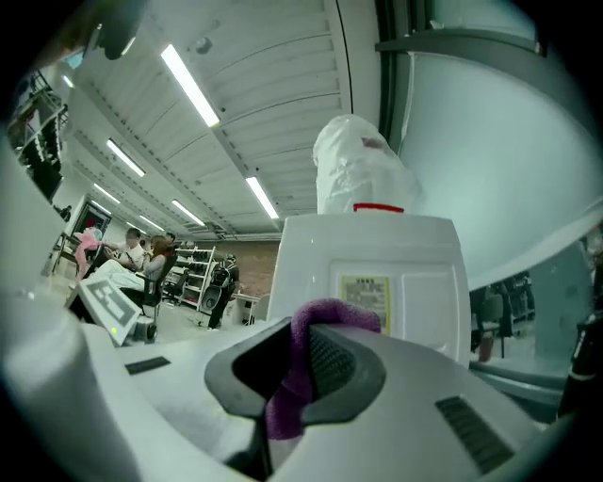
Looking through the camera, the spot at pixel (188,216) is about 12.4 ft away.
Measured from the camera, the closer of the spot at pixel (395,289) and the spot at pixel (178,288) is the spot at pixel (395,289).
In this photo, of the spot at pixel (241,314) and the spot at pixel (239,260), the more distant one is the spot at pixel (239,260).
